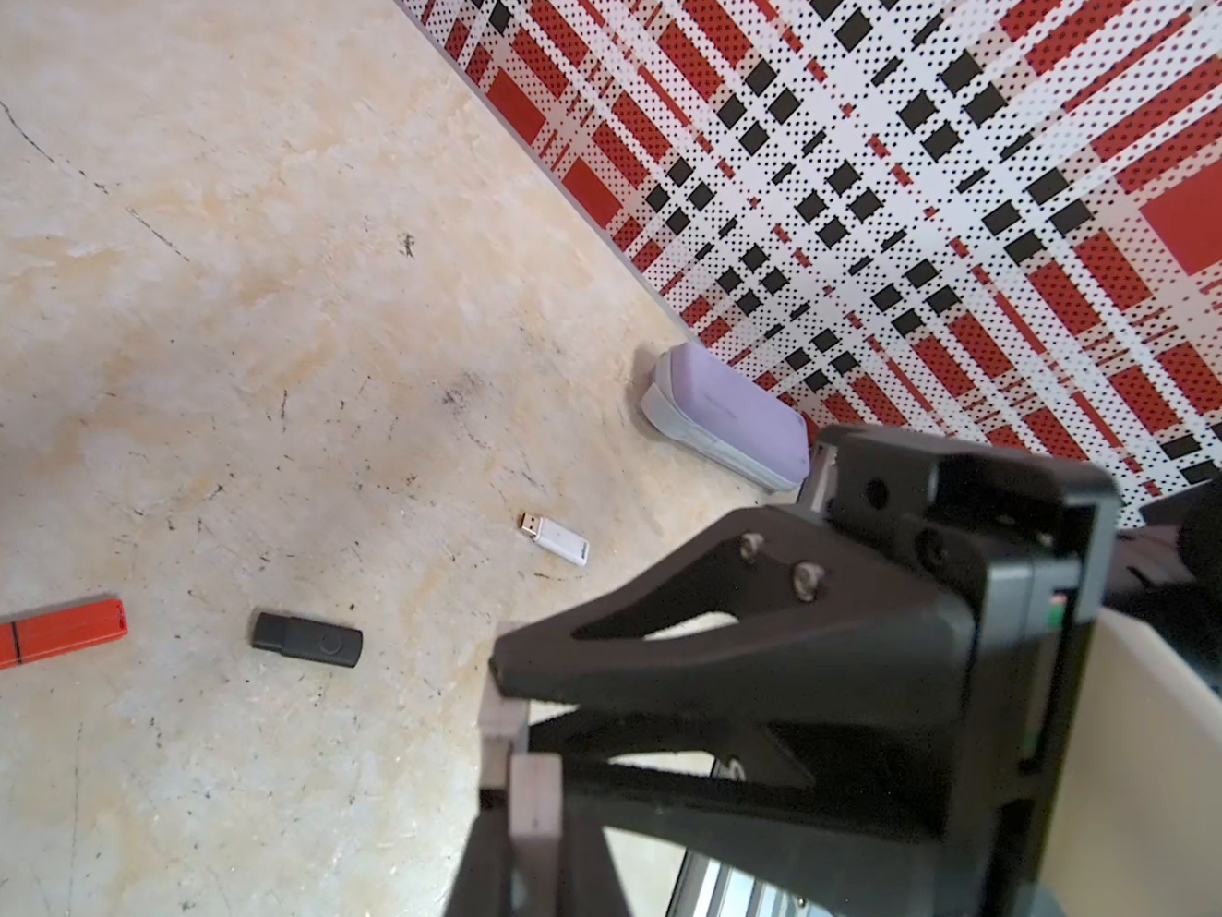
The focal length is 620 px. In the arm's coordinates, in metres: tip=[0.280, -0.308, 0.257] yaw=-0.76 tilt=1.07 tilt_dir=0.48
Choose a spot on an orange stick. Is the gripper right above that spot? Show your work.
Orange stick: pixel (43, 635)
Spot straight below the gripper: (252, 861)
Offset right in the image ≈ -0.102 m
Offset up in the image ≈ 0.078 m
Image right, in the arm's axes = (cos(yaw), sin(yaw)) = (cos(-0.76), sin(-0.76)) = (0.725, -0.689)
Image up, in the arm's axes = (-sin(yaw), cos(yaw)) = (0.689, 0.725)
Move = offset right × image right + offset up × image up = -0.102 × (0.725, -0.689) + 0.078 × (0.689, 0.725) = (-0.020, 0.127) m
Target = tip + move = (0.280, -0.308) + (-0.020, 0.127) = (0.260, -0.181) m
Distance to move = √((-0.020)² + 0.127²) = 0.129 m
Lined up (within 0.02 m)? 0.129 ≥ 0.02, so no
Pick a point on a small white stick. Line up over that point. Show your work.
Small white stick: pixel (553, 540)
Spot straight below the gripper: (252, 861)
Offset right in the image ≈ 0.158 m
Offset up in the image ≈ 0.182 m
Image right, in the arm's axes = (cos(yaw), sin(yaw)) = (cos(-0.76), sin(-0.76)) = (0.725, -0.689)
Image up, in the arm's axes = (-sin(yaw), cos(yaw)) = (0.689, 0.725)
Move = offset right × image right + offset up × image up = 0.158 × (0.725, -0.689) + 0.182 × (0.689, 0.725) = (0.240, 0.023) m
Target = tip + move = (0.280, -0.308) + (0.240, 0.023) = (0.520, -0.285) m
Distance to move = √(0.240² + 0.023²) = 0.241 m
Lined up before moving (within 0.02 m)? 0.241 ≥ 0.02, so no
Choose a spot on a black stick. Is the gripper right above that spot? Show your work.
Black stick: pixel (306, 635)
Spot straight below the gripper: (252, 861)
Offset right in the image ≈ 0.005 m
Offset up in the image ≈ 0.095 m
Image right, in the arm's axes = (cos(yaw), sin(yaw)) = (cos(-0.76), sin(-0.76)) = (0.725, -0.689)
Image up, in the arm's axes = (-sin(yaw), cos(yaw)) = (0.689, 0.725)
Move = offset right × image right + offset up × image up = 0.005 × (0.725, -0.689) + 0.095 × (0.689, 0.725) = (0.069, 0.065) m
Target = tip + move = (0.280, -0.308) + (0.069, 0.065) = (0.349, -0.243) m
Distance to move = √(0.069² + 0.065²) = 0.095 m
Lined up (within 0.02 m)? 0.095 ≥ 0.02, so no
